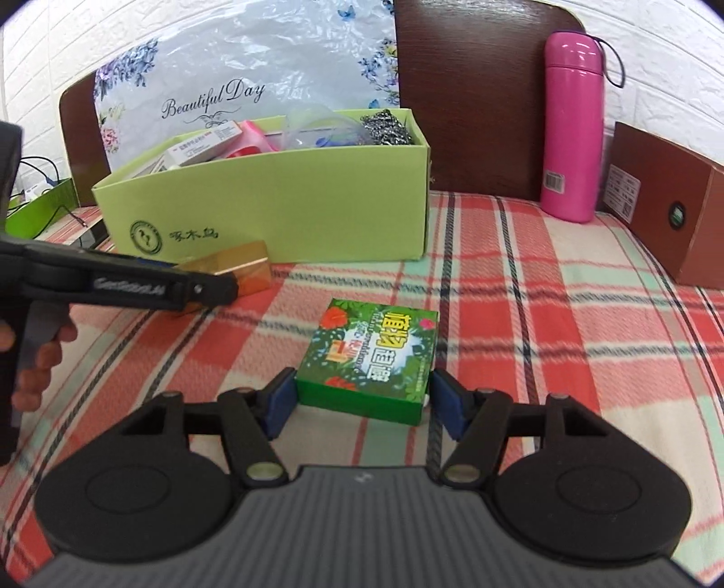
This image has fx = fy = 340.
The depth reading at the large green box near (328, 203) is 218 millimetres.
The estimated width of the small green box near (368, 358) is 52 millimetres.
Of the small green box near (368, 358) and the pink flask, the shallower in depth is the small green box.
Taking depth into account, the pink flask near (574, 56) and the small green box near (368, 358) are 319 millimetres apart.
